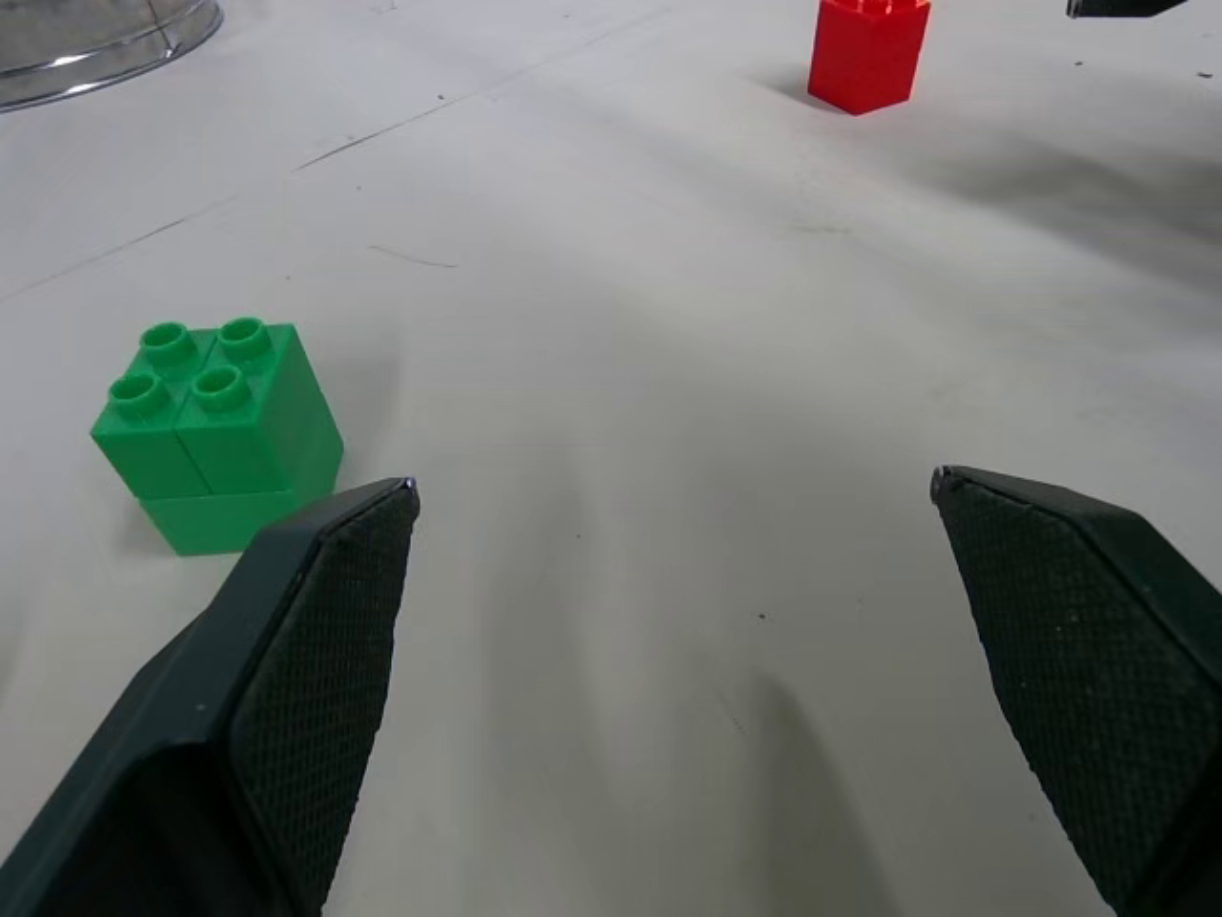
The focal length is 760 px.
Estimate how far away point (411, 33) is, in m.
0.376
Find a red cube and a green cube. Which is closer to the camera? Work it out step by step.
Red cube: pixel (867, 48), depth ≈ 27.5 cm
Green cube: pixel (216, 434), depth ≈ 13.6 cm
Depths: 13.6 < 27.5
Closer to the camera: green cube
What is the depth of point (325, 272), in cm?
22.8
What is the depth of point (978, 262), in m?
0.220
